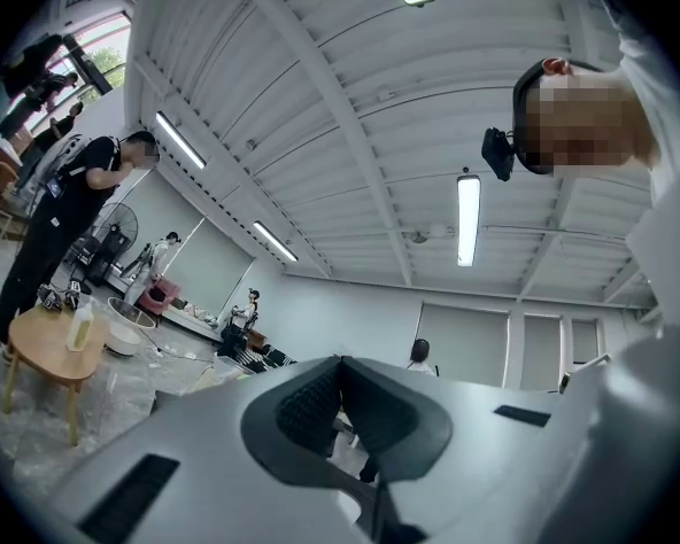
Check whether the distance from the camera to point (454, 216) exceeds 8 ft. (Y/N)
N.
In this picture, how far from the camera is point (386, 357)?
Around 9.1 ft.
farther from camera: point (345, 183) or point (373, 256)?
Point (373, 256).
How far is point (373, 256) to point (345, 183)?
Around 4.8 ft.
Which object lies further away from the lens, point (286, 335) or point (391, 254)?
Point (286, 335).
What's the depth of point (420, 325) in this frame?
Around 9.5 ft.
